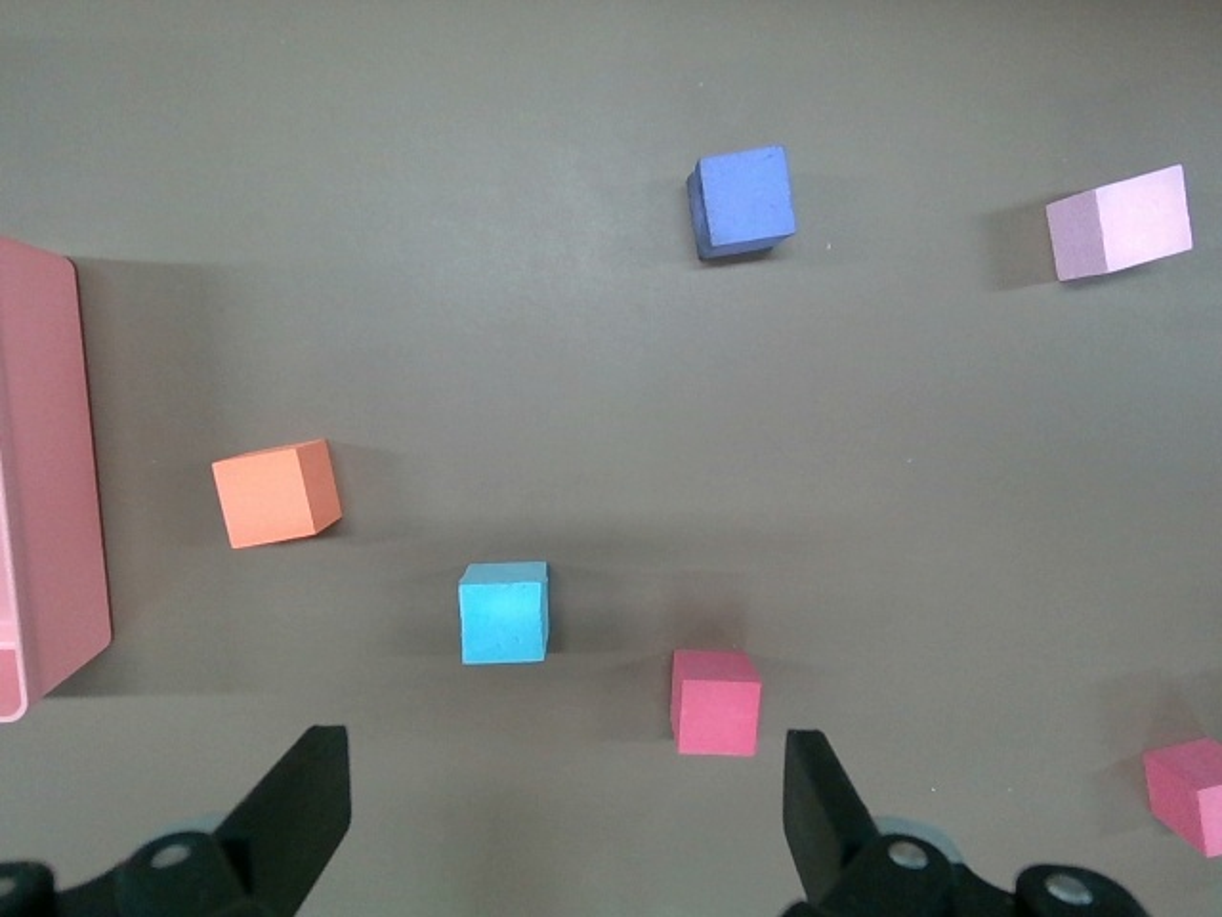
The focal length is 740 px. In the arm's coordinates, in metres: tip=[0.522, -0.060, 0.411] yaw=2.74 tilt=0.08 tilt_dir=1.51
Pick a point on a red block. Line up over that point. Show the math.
Red block: at (715, 686)
Going straight down, the gripper lands at: (589, 458)
Error right in the image ~ 0.090 m
Error up in the image ~ -0.163 m
Image right, in the arm's axes = (cos(yaw), sin(yaw)) = (cos(2.74), sin(2.74)) = (-0.920, 0.391)
Image up, in the arm's axes = (-sin(yaw), cos(yaw)) = (-0.391, -0.920)
Move = error right * image right + error up * image up = 0.090 * (-0.920, 0.391) + (-0.163) * (-0.391, -0.920) = (-0.019, 0.185) m
Goal = tip + move = (0.522, -0.060) + (-0.019, 0.185) = (0.503, 0.125) m
Length of the move = sqrt((-0.019)**2 + 0.185**2) = 0.186 m
Lined up before the move (within 0.02 m)? 0.186 >= 0.02, so no
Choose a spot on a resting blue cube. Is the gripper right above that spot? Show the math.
Resting blue cube: at (739, 195)
Going straight down, the gripper lands at: (589, 458)
Error right in the image ~ 0.106 m
Error up in the image ~ 0.185 m
Image right, in the arm's axes = (cos(yaw), sin(yaw)) = (cos(2.74), sin(2.74)) = (-0.920, 0.391)
Image up, in the arm's axes = (-sin(yaw), cos(yaw)) = (-0.391, -0.920)
Move = error right * image right + error up * image up = 0.106 * (-0.920, 0.391) + 0.185 * (-0.391, -0.920) = (-0.170, -0.129) m
Goal = tip + move = (0.522, -0.060) + (-0.170, -0.129) = (0.352, -0.189) m
Length of the move = sqrt((-0.170)**2 + (-0.129)**2) = 0.213 m
Lined up (within 0.02 m)? 0.213 >= 0.02, so no
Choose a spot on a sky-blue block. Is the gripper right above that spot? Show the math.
Sky-blue block: at (503, 597)
Going straight down, the gripper lands at: (589, 458)
Error right in the image ~ -0.062 m
Error up in the image ~ -0.088 m
Image right, in the arm's axes = (cos(yaw), sin(yaw)) = (cos(2.74), sin(2.74)) = (-0.920, 0.391)
Image up, in the arm's axes = (-sin(yaw), cos(yaw)) = (-0.391, -0.920)
Move = error right * image right + error up * image up = -0.062 * (-0.920, 0.391) + (-0.088) * (-0.391, -0.920) = (0.091, 0.057) m
Goal = tip + move = (0.522, -0.060) + (0.091, 0.057) = (0.613, -0.003) m
Length of the move = sqrt(0.091**2 + 0.057**2) = 0.107 m
Lined up (within 0.02 m)? 0.107 >= 0.02, so no
